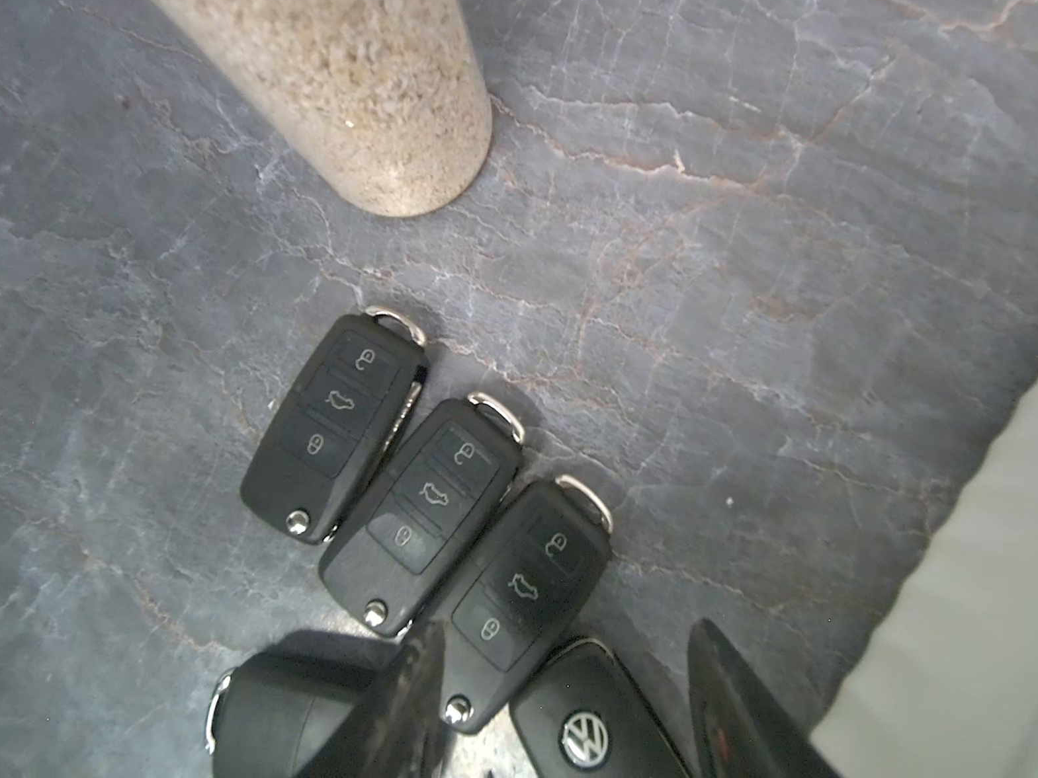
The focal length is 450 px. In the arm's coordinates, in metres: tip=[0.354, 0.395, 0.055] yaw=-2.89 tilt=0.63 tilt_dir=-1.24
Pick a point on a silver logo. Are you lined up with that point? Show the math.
Silver logo: pixel (586, 740)
Where the gripper would land, going straight down: (574, 594)
Offset right in the picture ≈ 0.004 m
Offset up in the picture ≈ -0.033 m
Picture right, in the arm's axes = (cos(yaw), sin(yaw)) = (cos(-2.89), sin(-2.89)) = (-0.969, -0.249)
Picture up, in the arm's axes = (-sin(yaw), cos(yaw)) = (0.249, -0.969)
Move = offset right × picture right + offset up × picture up = 0.004 × (-0.969, -0.249) + (-0.033) × (0.249, -0.969) = (-0.012, 0.031) m
Goal = tip + move = (0.354, 0.395) + (-0.012, 0.031) = (0.342, 0.426) m
Distance to move = √((-0.012)² + 0.031²) = 0.033 m
Lined up (within 0.02 m)? 0.033 ≥ 0.02, so no
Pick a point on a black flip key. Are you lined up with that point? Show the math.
Black flip key: pixel (339, 418)
Where the gripper would land, going straight down: (574, 594)
Offset right in the picture ≈ -0.069 m
Offset up in the picture ≈ 0.045 m
Picture right, in the arm's axes = (cos(yaw), sin(yaw)) = (cos(-2.89), sin(-2.89)) = (-0.969, -0.249)
Picture up, in the arm's axes = (-sin(yaw), cos(yaw)) = (0.249, -0.969)
Move = offset right × picture right + offset up × picture up = -0.069 × (-0.969, -0.249) + 0.045 × (0.249, -0.969) = (0.078, -0.026) m
Goal = tip + move = (0.354, 0.395) + (0.078, -0.026) = (0.432, 0.369) m
Distance to move = √(0.078² + (-0.026)²) = 0.082 m
Lined up (within 0.02 m)? 0.082 ≥ 0.02, so no
